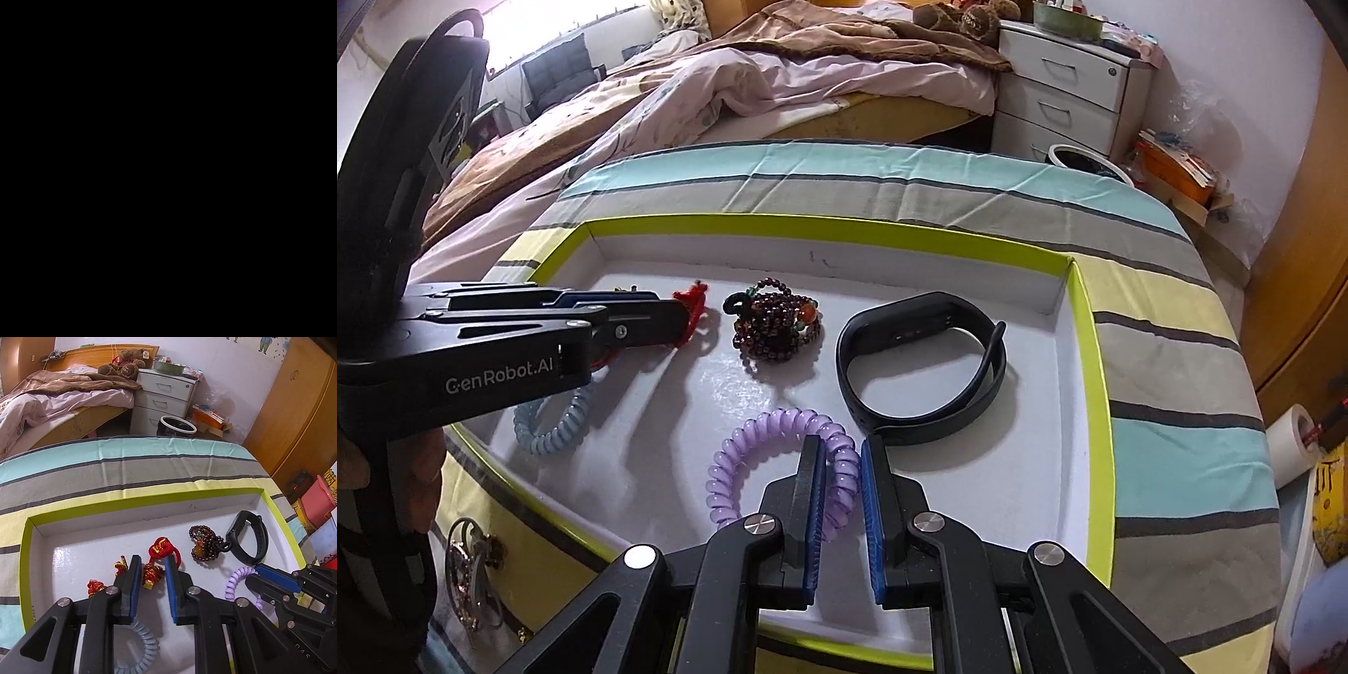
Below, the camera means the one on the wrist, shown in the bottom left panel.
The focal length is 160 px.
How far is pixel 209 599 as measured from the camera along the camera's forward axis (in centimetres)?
6.7

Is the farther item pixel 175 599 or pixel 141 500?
pixel 141 500

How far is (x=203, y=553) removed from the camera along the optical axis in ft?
0.435

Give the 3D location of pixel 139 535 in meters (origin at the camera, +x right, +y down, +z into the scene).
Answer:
(-0.027, 0.028, 0.142)

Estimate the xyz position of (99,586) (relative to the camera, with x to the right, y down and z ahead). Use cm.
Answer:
(-4.8, 5.7, 9.4)

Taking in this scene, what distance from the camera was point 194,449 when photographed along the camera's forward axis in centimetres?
26.6

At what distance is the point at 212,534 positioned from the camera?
0.453 feet

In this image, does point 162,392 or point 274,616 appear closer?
point 274,616

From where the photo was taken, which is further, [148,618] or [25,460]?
[25,460]

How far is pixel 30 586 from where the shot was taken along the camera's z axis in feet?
0.229

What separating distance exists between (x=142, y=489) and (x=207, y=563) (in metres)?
0.107

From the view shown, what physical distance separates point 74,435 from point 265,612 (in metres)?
0.883

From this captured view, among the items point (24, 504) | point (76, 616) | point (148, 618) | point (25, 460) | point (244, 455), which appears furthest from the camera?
point (244, 455)

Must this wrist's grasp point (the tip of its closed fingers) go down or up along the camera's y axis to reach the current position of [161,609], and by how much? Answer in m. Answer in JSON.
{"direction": "down", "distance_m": 0.036}

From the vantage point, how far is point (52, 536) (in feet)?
0.370

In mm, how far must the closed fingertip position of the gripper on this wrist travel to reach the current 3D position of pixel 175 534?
36

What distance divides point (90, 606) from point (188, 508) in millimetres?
130

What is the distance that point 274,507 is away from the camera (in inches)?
7.27

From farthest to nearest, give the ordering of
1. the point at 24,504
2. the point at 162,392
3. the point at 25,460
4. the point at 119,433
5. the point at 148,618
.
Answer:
1. the point at 119,433
2. the point at 162,392
3. the point at 25,460
4. the point at 24,504
5. the point at 148,618

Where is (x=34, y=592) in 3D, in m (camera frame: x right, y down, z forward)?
(-0.097, 0.062, 0.071)

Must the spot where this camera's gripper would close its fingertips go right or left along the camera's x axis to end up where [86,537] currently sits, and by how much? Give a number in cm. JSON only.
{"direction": "left", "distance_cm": 6.1}

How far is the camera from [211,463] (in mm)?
254

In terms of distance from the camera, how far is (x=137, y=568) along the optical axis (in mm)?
96

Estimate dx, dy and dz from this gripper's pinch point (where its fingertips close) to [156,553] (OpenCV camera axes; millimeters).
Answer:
(1, -5, 0)

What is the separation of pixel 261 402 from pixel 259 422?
0.806ft

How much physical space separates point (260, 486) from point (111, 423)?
1278 millimetres

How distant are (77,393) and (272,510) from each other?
3.012 feet
